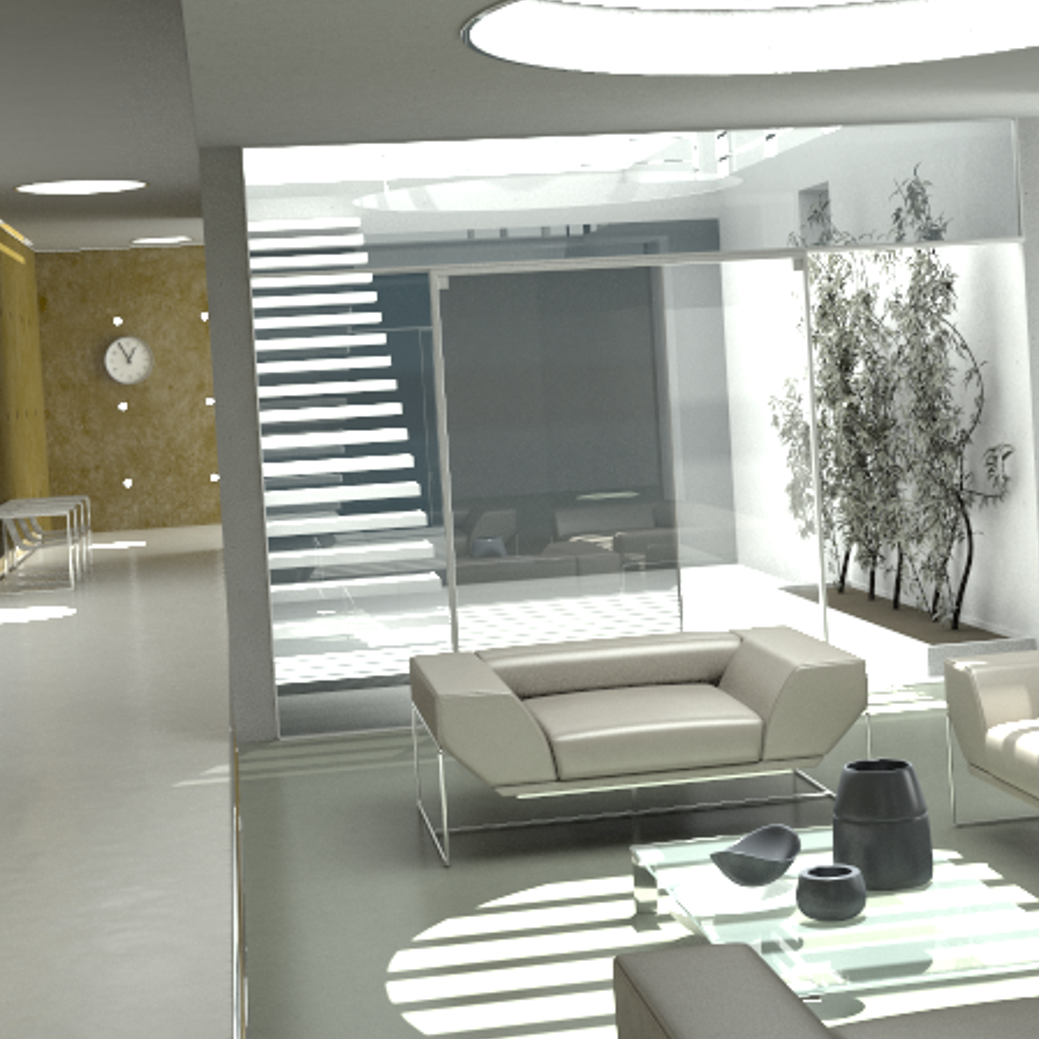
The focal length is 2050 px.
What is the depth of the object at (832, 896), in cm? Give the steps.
Edge pixels: (796, 893), (867, 893)
Real span: about 17.8 cm
Span in pixels = 867 - 796 = 71 px
Depth = focal length * real span / span in pixels = 2050 * 17.8 / 71 = 513.9 cm
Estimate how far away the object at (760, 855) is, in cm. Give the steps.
Edge pixels: (724, 875), (797, 833)
Real span: about 22.6 cm
Span in pixels = sqrt((797 - 724)^2 + (875 - 833)^2) = 84 px
Depth = focal length * real span / span in pixels = 2050 * 22.6 / 84 = 551.5 cm
